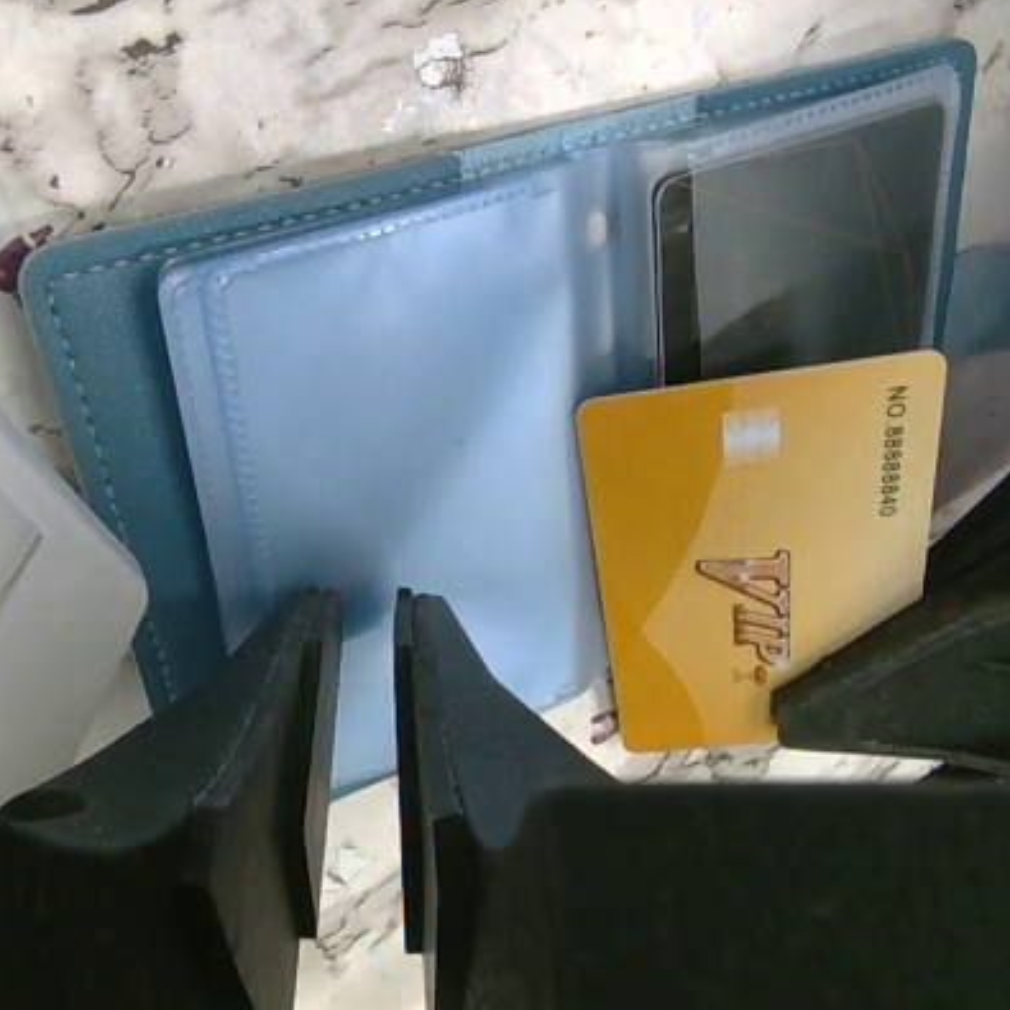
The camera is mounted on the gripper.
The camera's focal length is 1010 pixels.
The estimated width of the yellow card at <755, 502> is 5.4 centimeters.
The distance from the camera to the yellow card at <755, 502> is 16.4 centimeters.
